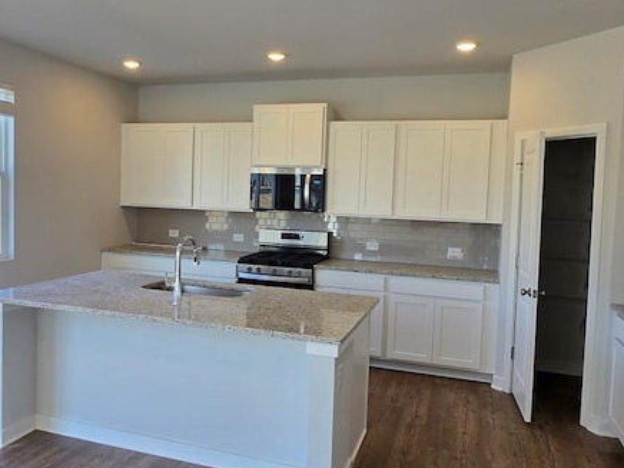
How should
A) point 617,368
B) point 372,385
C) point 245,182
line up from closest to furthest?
1. point 617,368
2. point 372,385
3. point 245,182

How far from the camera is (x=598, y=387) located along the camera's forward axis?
3454mm

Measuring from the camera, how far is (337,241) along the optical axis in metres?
5.12

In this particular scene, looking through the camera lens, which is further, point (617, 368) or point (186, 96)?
point (186, 96)

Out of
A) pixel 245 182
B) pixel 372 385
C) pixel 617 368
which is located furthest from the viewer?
pixel 245 182

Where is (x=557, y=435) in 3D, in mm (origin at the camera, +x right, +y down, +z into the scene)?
(1606, 1319, 3410)

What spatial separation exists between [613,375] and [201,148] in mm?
4025

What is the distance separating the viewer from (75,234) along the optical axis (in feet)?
15.7

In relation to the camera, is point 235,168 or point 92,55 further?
point 235,168

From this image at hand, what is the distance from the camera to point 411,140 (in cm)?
452

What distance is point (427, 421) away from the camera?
356 cm

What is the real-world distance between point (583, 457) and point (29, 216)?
4.48 m

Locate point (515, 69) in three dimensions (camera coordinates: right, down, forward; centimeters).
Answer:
(161, -131, 398)

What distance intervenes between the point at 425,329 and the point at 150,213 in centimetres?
332

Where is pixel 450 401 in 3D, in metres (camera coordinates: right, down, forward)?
(1.05, 1.27, 3.93)

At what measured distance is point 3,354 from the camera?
114 inches

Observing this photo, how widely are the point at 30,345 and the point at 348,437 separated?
79.2 inches

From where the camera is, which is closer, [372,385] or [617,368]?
[617,368]

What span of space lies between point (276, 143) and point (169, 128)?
129cm

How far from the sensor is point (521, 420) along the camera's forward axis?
3.64m

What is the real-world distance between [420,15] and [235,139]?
247 centimetres

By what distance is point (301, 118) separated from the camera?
15.4 feet

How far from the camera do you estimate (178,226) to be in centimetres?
565
